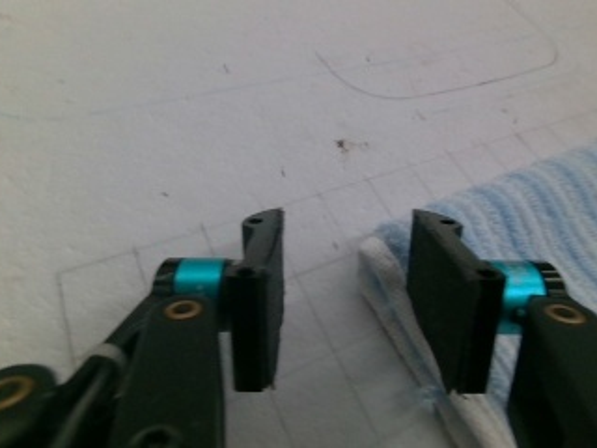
Along the camera's viewing axis, point 209,28 is 0.177 metres out.
In camera coordinates, point 23,135 has a depth of 0.128 metres.
The direct distance between point 209,28 and point 23,135 works out to 0.089 metres.
Ranking point 370,357 and point 181,322 by depth, the farther comes out as point 370,357.
Comparing point 469,40 and point 174,301, the smaller distance from the camera belongs to point 174,301.
Judging by eye, point 258,406 is 0.097 metres from the camera.
The segment joining point 370,357 and point 174,301 has a length of 0.060 metres.
